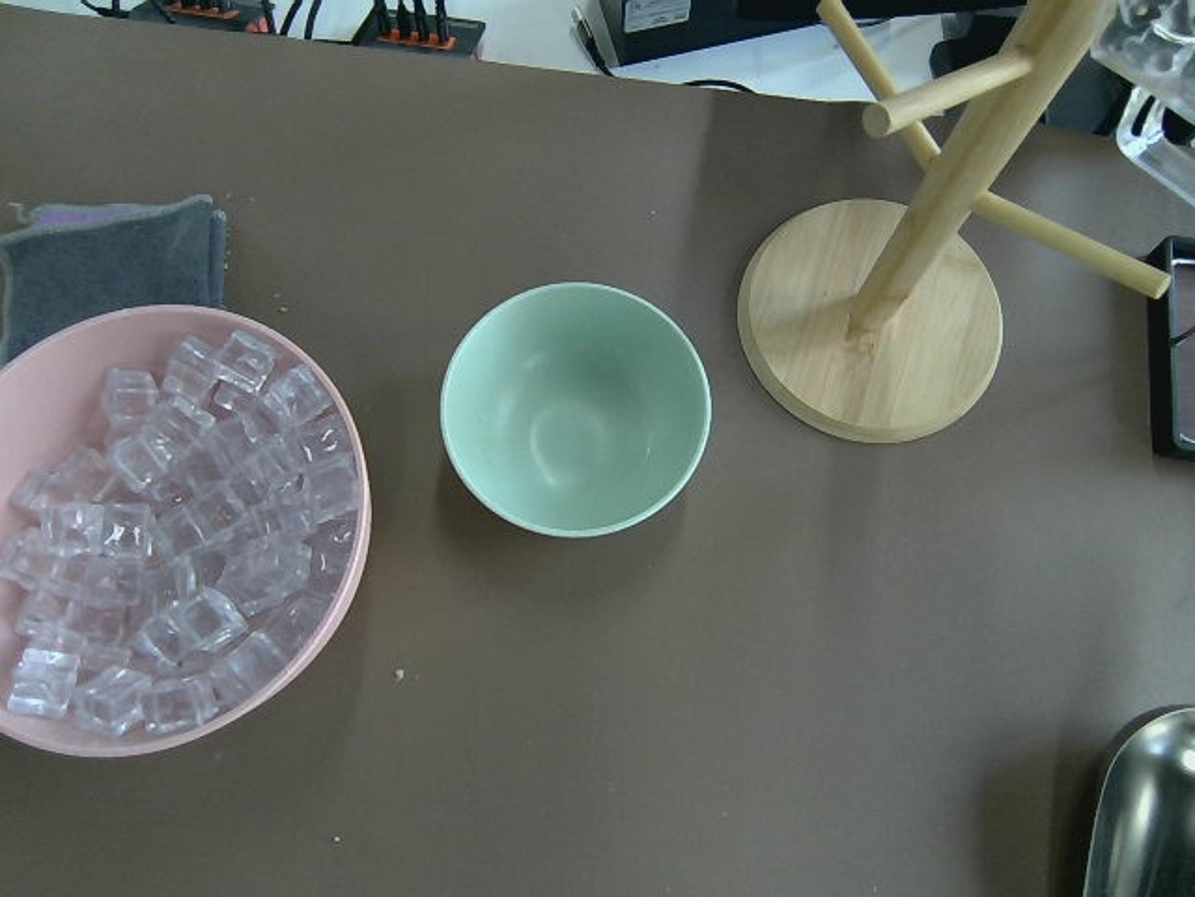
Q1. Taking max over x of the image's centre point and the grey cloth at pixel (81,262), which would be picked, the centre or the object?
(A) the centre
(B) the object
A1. A

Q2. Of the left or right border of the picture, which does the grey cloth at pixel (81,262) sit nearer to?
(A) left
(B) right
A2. A

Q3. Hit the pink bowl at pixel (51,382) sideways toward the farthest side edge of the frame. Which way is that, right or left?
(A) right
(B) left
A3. A

